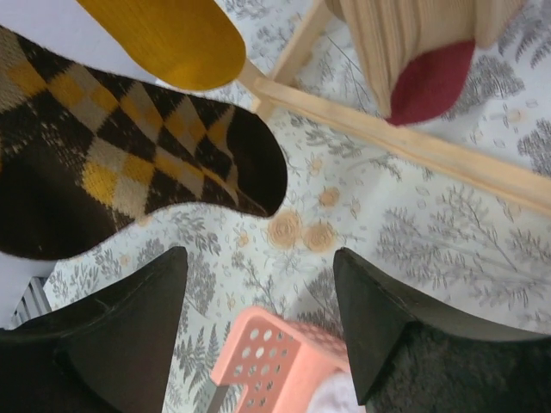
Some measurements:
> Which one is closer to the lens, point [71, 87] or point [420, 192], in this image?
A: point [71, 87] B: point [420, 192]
A: point [71, 87]
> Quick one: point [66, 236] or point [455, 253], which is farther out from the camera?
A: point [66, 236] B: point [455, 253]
B: point [455, 253]
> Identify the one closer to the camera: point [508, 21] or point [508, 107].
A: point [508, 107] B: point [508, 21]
B: point [508, 21]
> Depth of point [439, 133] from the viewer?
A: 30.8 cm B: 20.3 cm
A: 30.8 cm
